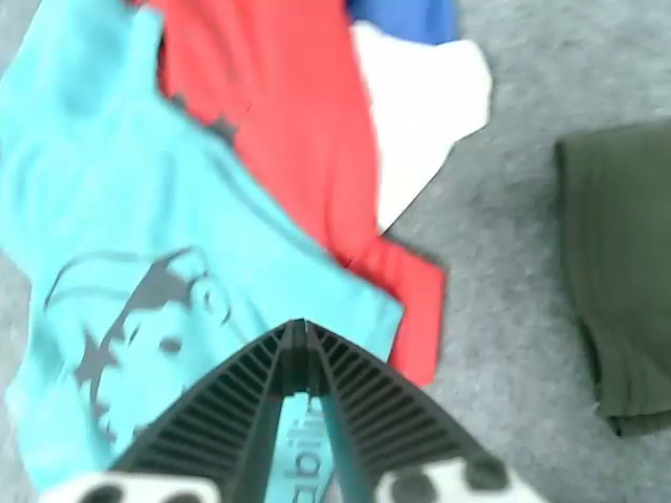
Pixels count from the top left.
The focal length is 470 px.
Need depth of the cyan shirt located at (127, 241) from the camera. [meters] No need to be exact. 0.23 meters
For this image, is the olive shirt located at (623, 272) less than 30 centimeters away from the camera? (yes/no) yes
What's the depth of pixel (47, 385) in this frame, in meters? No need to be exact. 0.24 meters
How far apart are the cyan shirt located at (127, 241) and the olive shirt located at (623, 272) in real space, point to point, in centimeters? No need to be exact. 25 centimeters
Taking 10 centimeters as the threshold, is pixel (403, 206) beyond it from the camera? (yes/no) yes
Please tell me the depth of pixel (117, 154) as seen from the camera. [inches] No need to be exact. 9 inches
